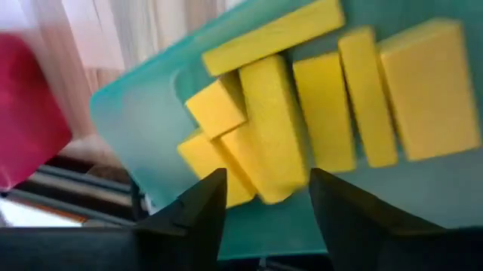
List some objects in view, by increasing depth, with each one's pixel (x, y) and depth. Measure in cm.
1. yellow block: [426, 67], 10.7 cm
2. yellow block: [319, 17], 11.4 cm
3. yellow block: [360, 57], 11.7 cm
4. yellow block: [319, 80], 12.9 cm
5. red object: [33, 128], 21.8 cm

